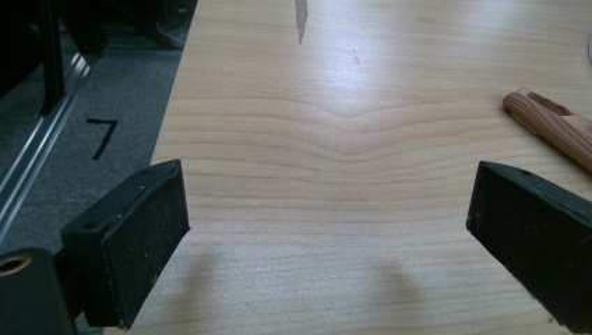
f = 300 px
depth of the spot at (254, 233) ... 11.8 cm
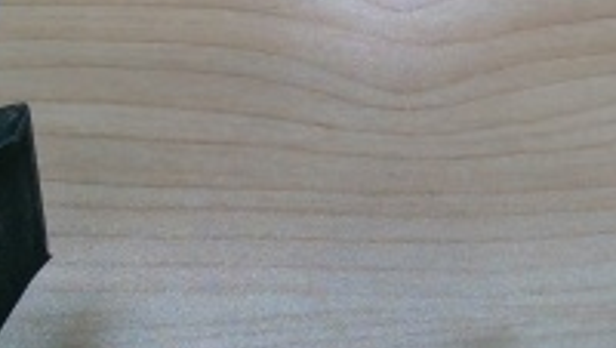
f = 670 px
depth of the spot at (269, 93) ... 14.1 cm
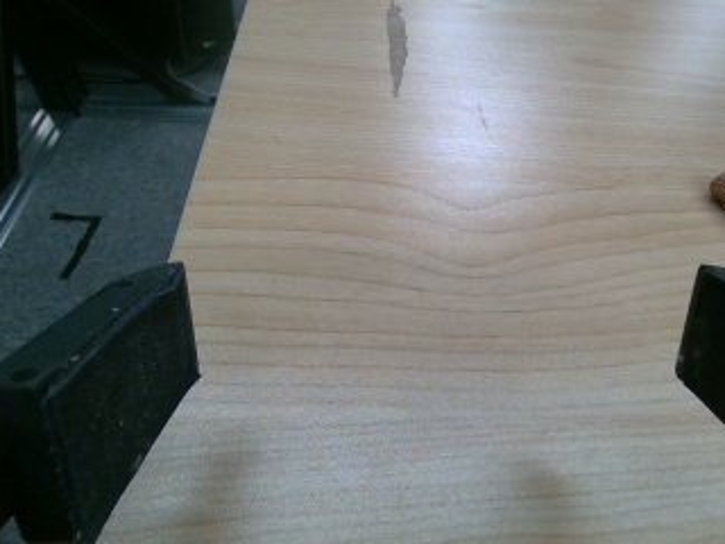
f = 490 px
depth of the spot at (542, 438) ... 11.7 cm
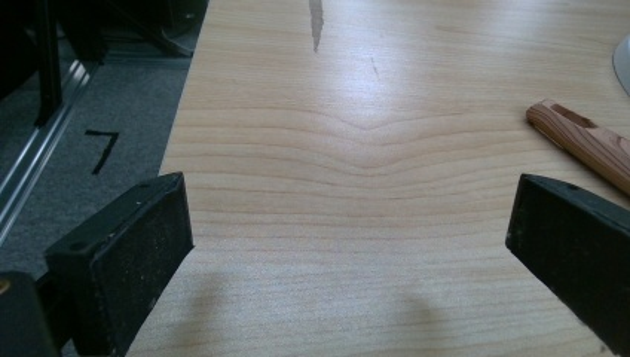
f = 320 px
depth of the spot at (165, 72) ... 119.0 cm
